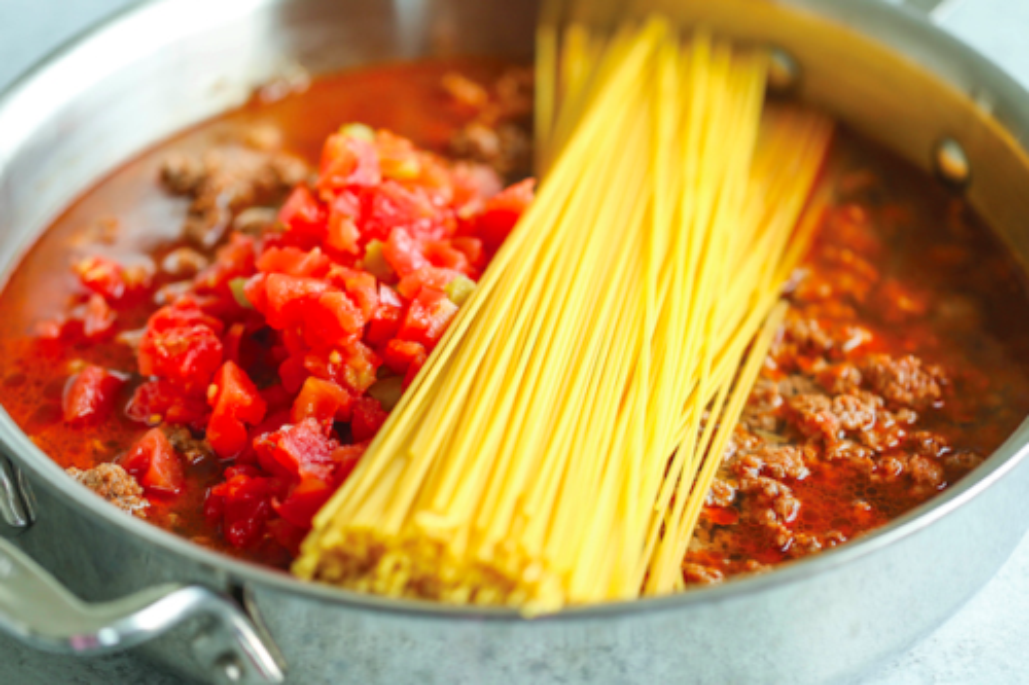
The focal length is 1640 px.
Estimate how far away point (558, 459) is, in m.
0.418
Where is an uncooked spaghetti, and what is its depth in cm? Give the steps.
Location: (595, 340)
Endpoints: (447, 599), (756, 52)
Apparent size = √((756 - 447)² + (599 - 52)²) = 628 px
Real size ≈ 17.5 cm
Distance from the camera = focal length × real size / apparent size = 1640 × 17.5 / 628 = 45.7 cm
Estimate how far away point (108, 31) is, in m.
0.565
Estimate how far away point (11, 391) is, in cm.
49.2
